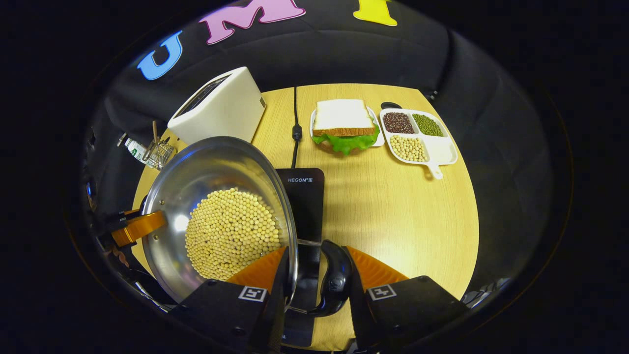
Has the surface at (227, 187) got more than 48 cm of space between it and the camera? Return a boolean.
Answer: False
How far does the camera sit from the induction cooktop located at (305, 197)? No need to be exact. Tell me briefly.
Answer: Depth: 20 cm.
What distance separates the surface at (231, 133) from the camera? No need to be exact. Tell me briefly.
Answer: Roughly 25 cm from the viewpoint.
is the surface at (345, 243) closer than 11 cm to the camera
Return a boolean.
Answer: False
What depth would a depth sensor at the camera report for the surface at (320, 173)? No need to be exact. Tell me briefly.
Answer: I'd estimate 21 cm.
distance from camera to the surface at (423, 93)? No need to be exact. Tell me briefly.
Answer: About 52 cm.
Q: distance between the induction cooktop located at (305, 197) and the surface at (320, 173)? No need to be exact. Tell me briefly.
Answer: 4 cm
